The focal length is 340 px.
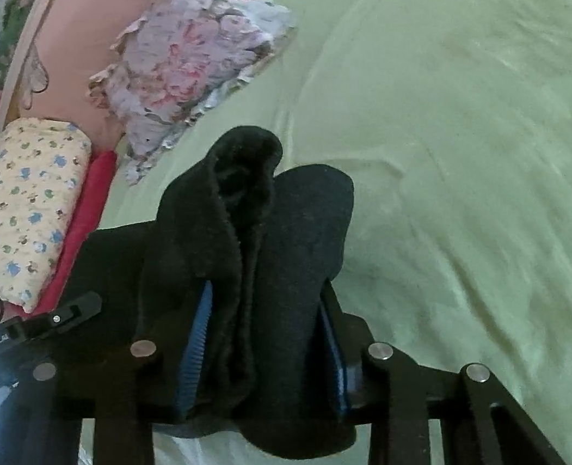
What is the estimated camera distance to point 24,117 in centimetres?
69.5

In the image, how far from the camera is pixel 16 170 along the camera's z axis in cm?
64.3

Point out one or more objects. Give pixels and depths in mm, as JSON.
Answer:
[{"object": "floral ruffled pillow", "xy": [192, 59], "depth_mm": 473}]

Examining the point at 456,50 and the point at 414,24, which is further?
the point at 414,24

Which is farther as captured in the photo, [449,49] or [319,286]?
[449,49]

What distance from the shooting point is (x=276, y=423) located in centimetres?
9.6

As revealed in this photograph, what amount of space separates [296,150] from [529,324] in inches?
9.35

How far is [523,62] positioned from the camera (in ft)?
0.461

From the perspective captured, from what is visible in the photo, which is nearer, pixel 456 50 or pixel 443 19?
pixel 456 50

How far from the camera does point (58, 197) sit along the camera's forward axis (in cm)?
67.3

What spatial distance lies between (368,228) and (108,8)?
658mm

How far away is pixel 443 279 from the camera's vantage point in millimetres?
137

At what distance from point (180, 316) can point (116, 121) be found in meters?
0.792

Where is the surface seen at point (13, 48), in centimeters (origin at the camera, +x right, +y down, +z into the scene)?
(-90.9, -59.6, 71.0)

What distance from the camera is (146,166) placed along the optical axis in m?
0.607

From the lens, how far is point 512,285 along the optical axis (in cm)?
11.1

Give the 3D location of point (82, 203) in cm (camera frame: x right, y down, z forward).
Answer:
(-50.2, -6.3, 71.6)

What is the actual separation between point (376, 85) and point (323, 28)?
181 mm
